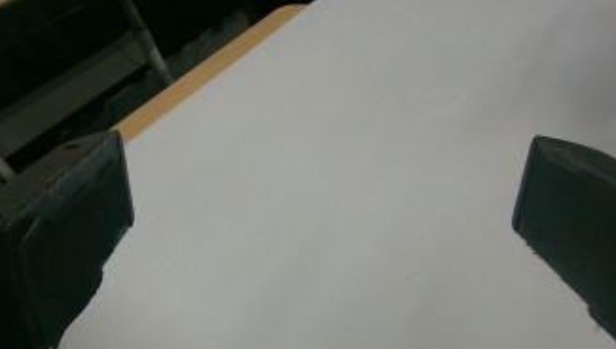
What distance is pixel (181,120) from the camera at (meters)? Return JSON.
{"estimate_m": 0.449}

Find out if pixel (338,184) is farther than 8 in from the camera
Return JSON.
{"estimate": true}

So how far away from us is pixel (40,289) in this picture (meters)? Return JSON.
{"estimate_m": 0.062}

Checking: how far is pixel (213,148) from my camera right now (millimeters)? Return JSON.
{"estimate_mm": 391}

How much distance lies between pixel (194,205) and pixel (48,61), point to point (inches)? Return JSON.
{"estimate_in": 63.0}

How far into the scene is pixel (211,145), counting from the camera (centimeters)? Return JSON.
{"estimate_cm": 39.7}

